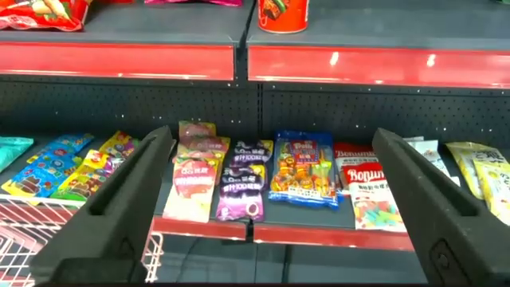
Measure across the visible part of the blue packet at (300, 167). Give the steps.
Physical size ≈ 15.2 cm
Endpoints: (274, 164), (334, 171)
Apparent size = sqrt((334 - 274)^2 + (171 - 164)^2) = 60 px
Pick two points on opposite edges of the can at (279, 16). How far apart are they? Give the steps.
Physical size ≈ 6.2 cm
Endpoints: (258, 16), (307, 16)
Apparent size = 307 - 258 = 49 px
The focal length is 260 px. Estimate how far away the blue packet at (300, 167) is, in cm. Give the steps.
Distance = focal length * physical size / apparent size = 260 * 15.2 / 60 = 65.9 cm
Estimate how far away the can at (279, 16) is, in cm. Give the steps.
Distance = focal length * physical size / apparent size = 260 * 6.2 / 49 = 32.9 cm
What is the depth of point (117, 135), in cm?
78.0
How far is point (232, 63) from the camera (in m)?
0.309
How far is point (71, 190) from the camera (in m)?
0.645
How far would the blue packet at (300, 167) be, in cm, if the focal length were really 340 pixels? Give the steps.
Distance = focal length * physical size / apparent size = 340 * 15.2 / 60 = 86.1 cm
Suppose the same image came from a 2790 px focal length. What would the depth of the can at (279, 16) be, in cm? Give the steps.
Distance = focal length * physical size / apparent size = 2790 * 6.2 / 49 = 353.0 cm
